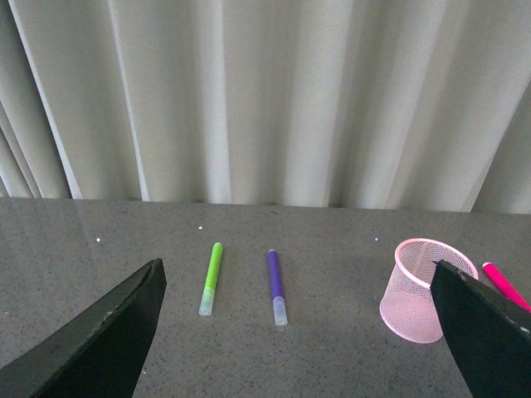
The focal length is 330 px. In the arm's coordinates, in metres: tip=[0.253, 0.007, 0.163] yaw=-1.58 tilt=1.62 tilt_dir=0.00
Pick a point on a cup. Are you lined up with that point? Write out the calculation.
Cup: at (421, 289)
Going straight down, the gripper lands: below the image
Gap right in the image ≈ 0.164 m
Gap up in the image ≈ 0.195 m
Image right, in the arm's axes = (cos(yaw), sin(yaw)) = (cos(-1.58), sin(-1.58)) = (-0.009, -1.000)
Image up, in the arm's axes = (-sin(yaw), cos(yaw)) = (1.000, -0.009)
Move = gap right × image right + gap up × image up = 0.164 × (-0.009, -1.000) + 0.195 × (1.000, -0.009) = (0.194, -0.166) m
Goal = tip + move = (0.253, 0.007) + (0.194, -0.166) = (0.447, -0.159) m
Distance to move = √(0.194² + (-0.166)²) = 0.255 m
Lined up (within 0.02 m)? 0.255 ≥ 0.02, so no
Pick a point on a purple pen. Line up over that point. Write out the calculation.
Purple pen: at (276, 284)
Going straight down, the gripper lands: below the image
Gap right in the image ≈ 0.013 m
Gap up in the image ≈ 0.279 m
Image right, in the arm's axes = (cos(yaw), sin(yaw)) = (cos(-1.58), sin(-1.58)) = (-0.009, -1.000)
Image up, in the arm's axes = (-sin(yaw), cos(yaw)) = (1.000, -0.009)
Move = gap right × image right + gap up × image up = 0.013 × (-0.009, -1.000) + 0.279 × (1.000, -0.009) = (0.279, -0.016) m
Goal = tip + move = (0.253, 0.007) + (0.279, -0.016) = (0.532, -0.009) m
Distance to move = √(0.279² + (-0.016)²) = 0.279 m
Lined up before moving (within 0.02 m)? 0.279 ≥ 0.02, so no
